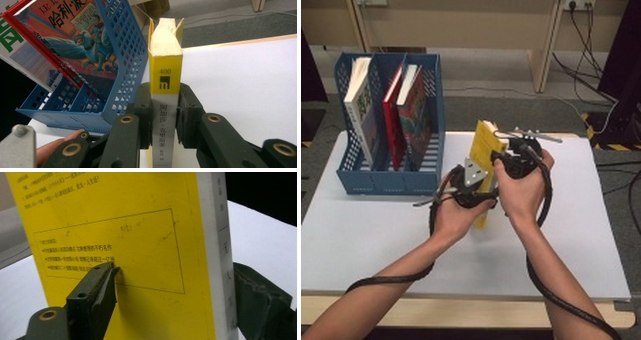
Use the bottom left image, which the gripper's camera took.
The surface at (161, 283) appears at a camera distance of 0.084 m.
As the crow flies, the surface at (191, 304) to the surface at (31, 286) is 0.280 m.
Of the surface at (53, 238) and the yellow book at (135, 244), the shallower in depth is the yellow book at (135, 244).
